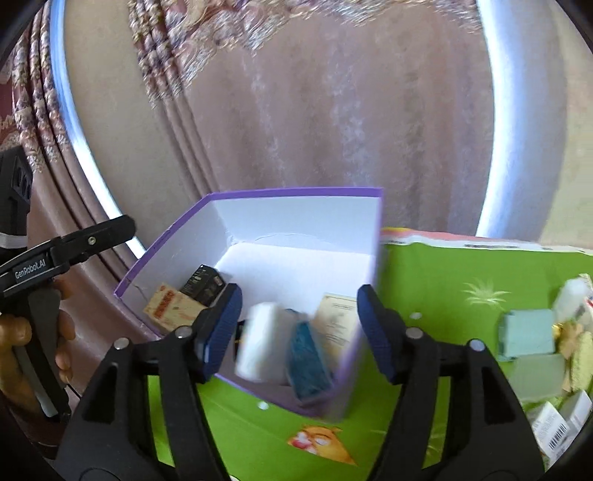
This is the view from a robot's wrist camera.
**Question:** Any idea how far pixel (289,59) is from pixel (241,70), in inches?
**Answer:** approx 4.8 in

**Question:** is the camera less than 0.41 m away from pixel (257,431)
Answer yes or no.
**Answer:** yes

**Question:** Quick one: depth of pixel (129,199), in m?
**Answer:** Approximately 0.574 m.

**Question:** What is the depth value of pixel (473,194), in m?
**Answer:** Maybe 0.442 m.

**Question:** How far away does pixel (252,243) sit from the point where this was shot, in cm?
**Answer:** 39.4 cm or so.

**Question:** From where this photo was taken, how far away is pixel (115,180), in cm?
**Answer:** Looks like 51.6 cm.

